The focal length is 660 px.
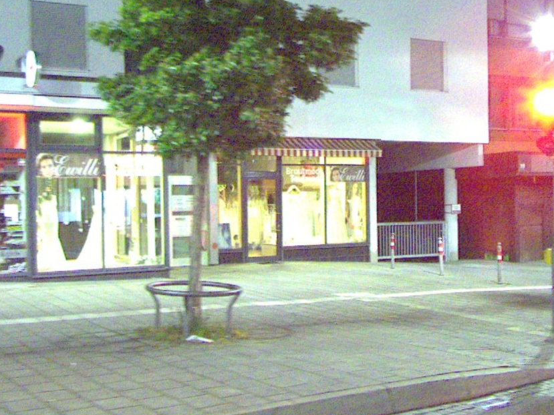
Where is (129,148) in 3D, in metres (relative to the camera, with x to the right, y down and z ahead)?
(-2.88, -1.12, 12.63)

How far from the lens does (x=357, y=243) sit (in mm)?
20006

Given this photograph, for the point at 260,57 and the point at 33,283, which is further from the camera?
the point at 33,283

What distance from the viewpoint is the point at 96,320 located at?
823 centimetres

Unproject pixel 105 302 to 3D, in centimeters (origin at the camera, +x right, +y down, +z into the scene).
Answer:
(-251, 135, 941)

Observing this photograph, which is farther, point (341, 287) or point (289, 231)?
point (289, 231)

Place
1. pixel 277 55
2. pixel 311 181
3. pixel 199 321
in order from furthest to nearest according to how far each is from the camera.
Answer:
pixel 311 181 → pixel 199 321 → pixel 277 55

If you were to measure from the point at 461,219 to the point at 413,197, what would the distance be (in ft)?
7.25

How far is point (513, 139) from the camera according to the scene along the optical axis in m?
24.1

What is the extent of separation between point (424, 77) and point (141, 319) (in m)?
14.9

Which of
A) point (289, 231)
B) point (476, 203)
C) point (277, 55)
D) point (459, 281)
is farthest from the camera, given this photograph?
point (476, 203)

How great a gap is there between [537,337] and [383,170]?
56.5 feet

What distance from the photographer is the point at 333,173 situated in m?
19.5

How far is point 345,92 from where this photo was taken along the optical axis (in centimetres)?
1923

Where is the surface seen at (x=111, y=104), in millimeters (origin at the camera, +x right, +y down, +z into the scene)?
(-2086, -1255, 8065)

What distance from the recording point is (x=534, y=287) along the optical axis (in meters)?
14.5

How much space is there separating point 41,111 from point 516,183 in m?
17.4

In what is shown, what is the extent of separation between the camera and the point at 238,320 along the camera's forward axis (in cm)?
849

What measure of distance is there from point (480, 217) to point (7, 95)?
1774 cm

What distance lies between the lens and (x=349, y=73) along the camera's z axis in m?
19.4

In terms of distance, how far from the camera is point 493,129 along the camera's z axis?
2382 cm

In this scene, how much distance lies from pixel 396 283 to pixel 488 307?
2.75 meters

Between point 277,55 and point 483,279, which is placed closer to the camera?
point 277,55
